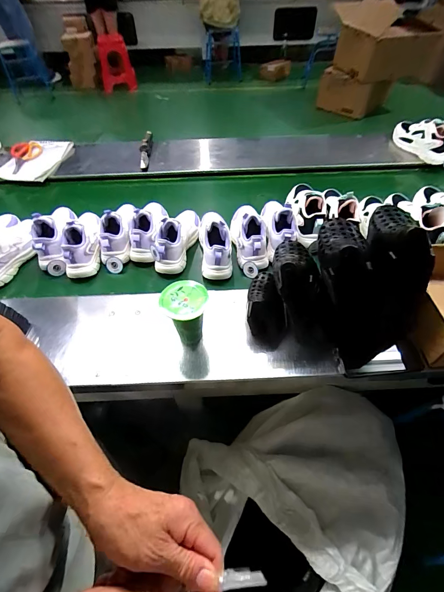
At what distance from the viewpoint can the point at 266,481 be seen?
0.89 metres

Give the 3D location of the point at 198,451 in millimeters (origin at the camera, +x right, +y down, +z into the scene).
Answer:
(-75, 491, 968)

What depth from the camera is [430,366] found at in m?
0.62

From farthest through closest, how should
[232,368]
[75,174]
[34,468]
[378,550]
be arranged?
[75,174] > [378,550] > [232,368] > [34,468]

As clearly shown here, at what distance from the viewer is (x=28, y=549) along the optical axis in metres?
0.27

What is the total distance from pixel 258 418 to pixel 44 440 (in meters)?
0.85

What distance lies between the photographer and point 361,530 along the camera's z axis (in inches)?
33.12

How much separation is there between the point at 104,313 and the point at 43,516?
500 millimetres

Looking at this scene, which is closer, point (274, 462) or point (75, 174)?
point (274, 462)

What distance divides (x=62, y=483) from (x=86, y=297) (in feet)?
1.73

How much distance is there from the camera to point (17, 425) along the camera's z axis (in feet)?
1.00

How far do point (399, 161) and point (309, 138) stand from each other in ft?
1.10

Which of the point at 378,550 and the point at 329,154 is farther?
the point at 329,154

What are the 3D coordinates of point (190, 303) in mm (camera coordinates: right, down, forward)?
(-60, 13, 581)

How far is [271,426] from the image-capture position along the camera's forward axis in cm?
98.2

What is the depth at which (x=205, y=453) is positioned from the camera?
960 mm

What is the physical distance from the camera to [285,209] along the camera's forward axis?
803 millimetres

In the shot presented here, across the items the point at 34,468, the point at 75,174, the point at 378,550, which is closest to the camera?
the point at 34,468

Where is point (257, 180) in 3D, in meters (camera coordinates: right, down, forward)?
(0.133, -0.434, 1.148)

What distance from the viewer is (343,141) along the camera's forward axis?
1.18m

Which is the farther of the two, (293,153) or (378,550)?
(293,153)

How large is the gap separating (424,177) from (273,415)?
100.5 cm

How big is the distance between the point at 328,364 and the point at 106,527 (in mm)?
498
